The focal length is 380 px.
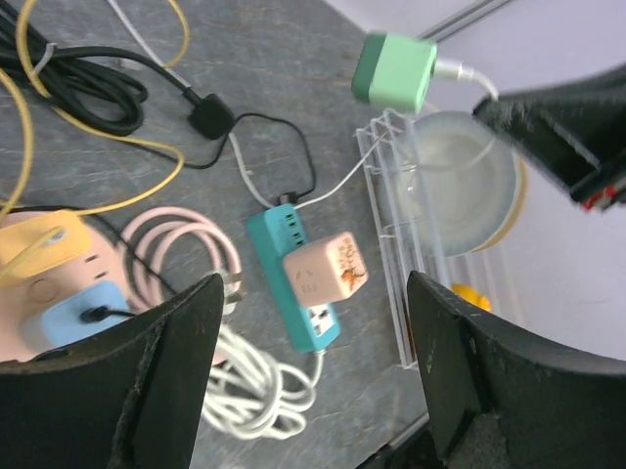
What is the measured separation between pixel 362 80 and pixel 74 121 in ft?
0.725

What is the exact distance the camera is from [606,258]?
66.5 centimetres

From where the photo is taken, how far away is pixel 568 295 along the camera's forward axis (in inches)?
27.61

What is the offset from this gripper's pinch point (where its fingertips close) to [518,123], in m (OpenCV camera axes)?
(0.127, -0.089, 0.088)

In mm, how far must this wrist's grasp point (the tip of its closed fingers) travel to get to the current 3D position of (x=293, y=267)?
227

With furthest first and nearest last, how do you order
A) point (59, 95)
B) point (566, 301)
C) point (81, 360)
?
point (566, 301) > point (59, 95) > point (81, 360)

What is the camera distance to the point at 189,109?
384 mm

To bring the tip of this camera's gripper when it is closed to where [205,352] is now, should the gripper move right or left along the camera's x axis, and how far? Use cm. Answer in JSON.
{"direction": "left", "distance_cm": 3.6}

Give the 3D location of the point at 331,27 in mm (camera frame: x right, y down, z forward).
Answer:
(22, -360, 660)

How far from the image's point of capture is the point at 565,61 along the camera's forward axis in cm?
70.8

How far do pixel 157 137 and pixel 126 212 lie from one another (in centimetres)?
8.1

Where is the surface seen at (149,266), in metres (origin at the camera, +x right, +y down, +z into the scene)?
(-0.138, 0.025, 0.312)

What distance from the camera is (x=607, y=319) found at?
664 mm

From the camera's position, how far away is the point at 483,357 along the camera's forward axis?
0.268 feet

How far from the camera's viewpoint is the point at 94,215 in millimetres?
288

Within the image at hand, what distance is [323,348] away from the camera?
417mm

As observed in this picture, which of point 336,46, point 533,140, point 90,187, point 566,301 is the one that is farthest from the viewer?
point 566,301

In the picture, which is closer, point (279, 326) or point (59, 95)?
point (59, 95)

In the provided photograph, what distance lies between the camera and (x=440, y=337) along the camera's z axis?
0.109 m

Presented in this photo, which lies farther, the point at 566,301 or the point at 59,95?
the point at 566,301

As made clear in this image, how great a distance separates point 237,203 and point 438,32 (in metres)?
0.695

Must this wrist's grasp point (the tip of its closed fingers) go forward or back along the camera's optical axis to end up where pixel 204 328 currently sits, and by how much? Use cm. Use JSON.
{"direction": "back", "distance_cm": 2.2}

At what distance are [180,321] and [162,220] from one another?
25.1 cm

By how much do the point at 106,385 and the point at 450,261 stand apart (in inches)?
32.66

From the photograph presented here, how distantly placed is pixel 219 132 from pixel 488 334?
1.147ft

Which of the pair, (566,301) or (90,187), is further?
(566,301)

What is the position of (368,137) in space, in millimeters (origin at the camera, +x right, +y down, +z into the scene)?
(82, -163, 634)
